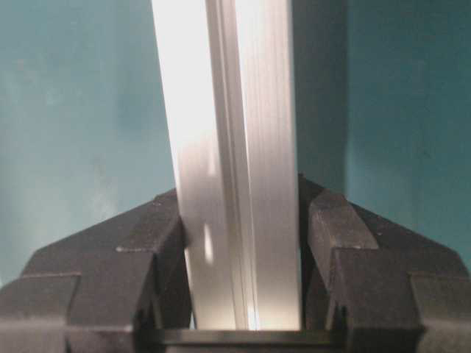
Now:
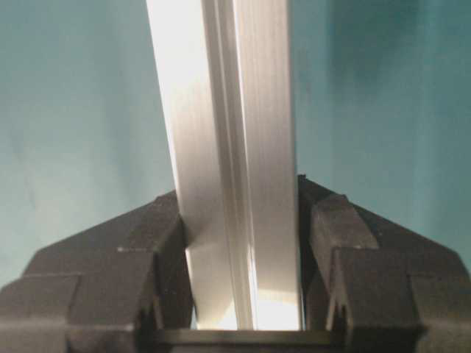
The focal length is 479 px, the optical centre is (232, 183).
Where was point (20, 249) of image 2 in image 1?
out of view
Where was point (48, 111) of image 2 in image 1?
out of view
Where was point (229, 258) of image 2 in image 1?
moved
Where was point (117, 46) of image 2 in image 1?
out of view
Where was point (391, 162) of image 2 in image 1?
hidden
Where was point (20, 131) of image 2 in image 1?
out of view
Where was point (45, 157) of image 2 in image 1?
out of view
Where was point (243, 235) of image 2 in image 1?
moved
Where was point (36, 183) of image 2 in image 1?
out of view
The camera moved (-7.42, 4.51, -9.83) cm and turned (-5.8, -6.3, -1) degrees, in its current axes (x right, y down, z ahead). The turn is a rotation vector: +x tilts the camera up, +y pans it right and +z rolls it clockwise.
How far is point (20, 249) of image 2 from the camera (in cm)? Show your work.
In image 1: out of view, so can't triangulate
Estimated depth ≈ 37.4 cm
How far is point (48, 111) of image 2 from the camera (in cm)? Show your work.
In image 1: out of view, so can't triangulate
Estimated depth ≈ 32.3 cm
